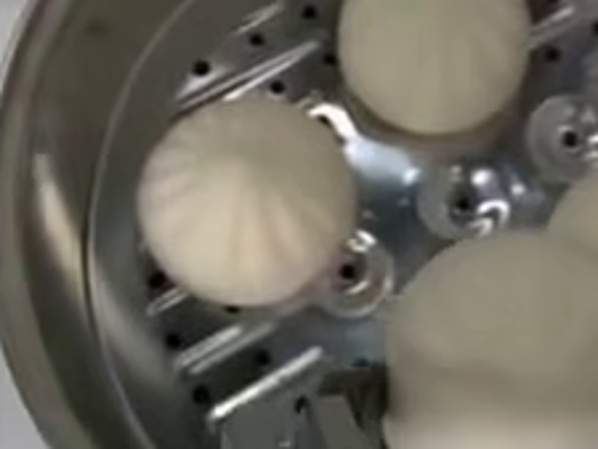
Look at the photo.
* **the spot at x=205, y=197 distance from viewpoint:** 30.7 cm
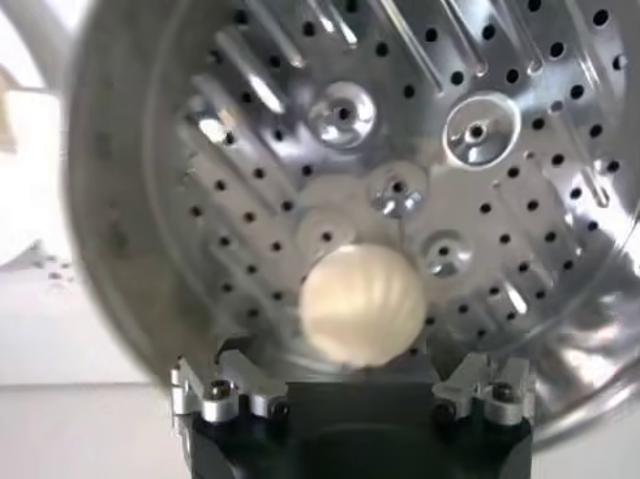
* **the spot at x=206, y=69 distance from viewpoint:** 22.1 cm
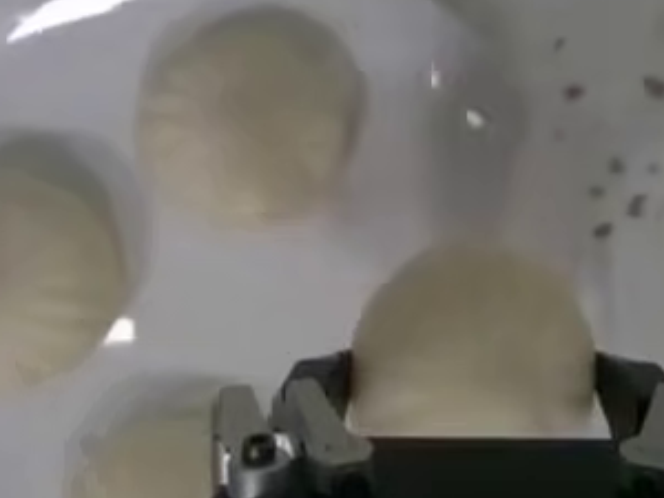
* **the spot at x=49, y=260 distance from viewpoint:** 29.5 cm
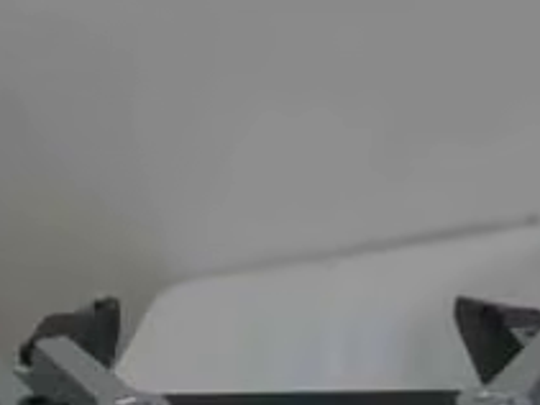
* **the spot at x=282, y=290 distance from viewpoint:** 70.8 cm
